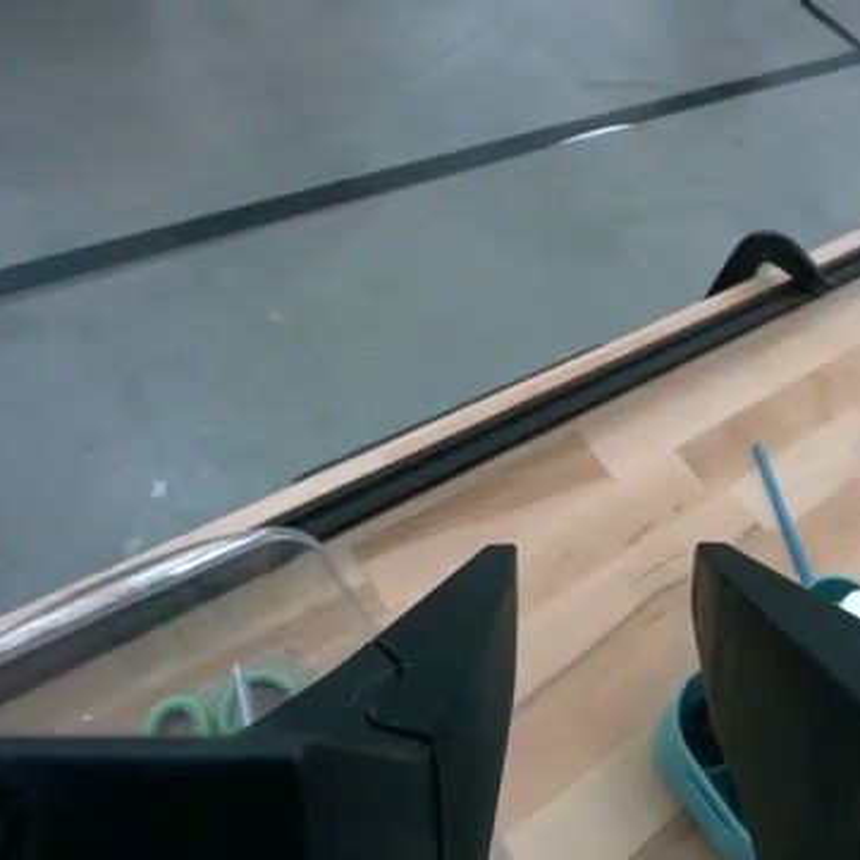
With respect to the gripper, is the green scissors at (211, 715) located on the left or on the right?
left
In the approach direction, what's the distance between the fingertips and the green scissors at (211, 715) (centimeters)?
20.9
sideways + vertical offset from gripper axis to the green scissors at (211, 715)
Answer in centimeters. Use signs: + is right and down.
[-17.1, 20.0]
